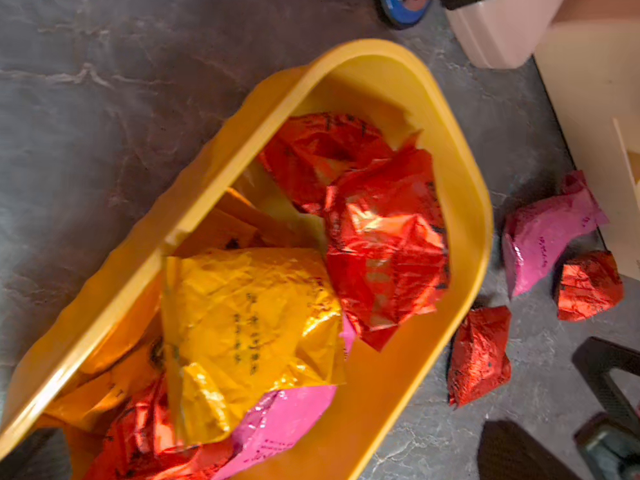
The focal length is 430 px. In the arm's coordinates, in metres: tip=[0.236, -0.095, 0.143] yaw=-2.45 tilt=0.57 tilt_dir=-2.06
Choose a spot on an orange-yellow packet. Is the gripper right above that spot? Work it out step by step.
Orange-yellow packet: pixel (251, 305)
Spot straight below the gripper: (195, 333)
Offset right in the image: about 0.023 m
Offset up in the image: about 0.000 m
Image right, in the arm's axes = (cos(yaw), sin(yaw)) = (cos(-2.45), sin(-2.45)) = (-0.770, -0.638)
Image up, in the arm's axes = (-sin(yaw), cos(yaw)) = (0.638, -0.770)
Move = offset right * image right + offset up * image up = 0.023 * (-0.770, -0.638) + 0.000 * (0.638, -0.770) = (-0.018, -0.015) m
New position = tip + move = (0.236, -0.095) + (-0.018, -0.015) = (0.218, -0.110) m
Length of the move = sqrt((-0.018)^2 + (-0.015)^2) = 0.023 m
Lined up (within 0.02 m)? 0.023 >= 0.02, so no
